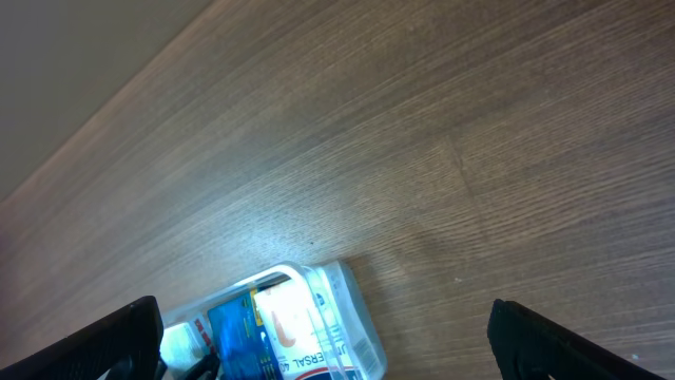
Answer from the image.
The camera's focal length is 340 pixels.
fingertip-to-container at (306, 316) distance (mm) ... 210
